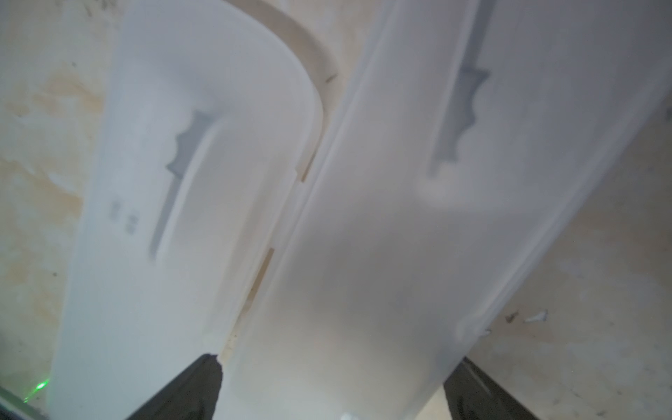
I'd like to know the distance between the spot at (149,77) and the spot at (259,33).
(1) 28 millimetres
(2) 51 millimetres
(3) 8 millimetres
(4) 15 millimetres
(2) 51 millimetres

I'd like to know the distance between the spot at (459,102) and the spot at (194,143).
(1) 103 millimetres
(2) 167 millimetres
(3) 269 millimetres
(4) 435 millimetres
(1) 103 millimetres

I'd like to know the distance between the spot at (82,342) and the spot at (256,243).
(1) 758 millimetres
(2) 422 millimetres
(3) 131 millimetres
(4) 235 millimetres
(3) 131 millimetres

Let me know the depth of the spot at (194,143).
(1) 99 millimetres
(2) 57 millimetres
(1) 99 millimetres

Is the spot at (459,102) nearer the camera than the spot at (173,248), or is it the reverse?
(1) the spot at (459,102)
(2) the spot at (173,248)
(1) the spot at (459,102)

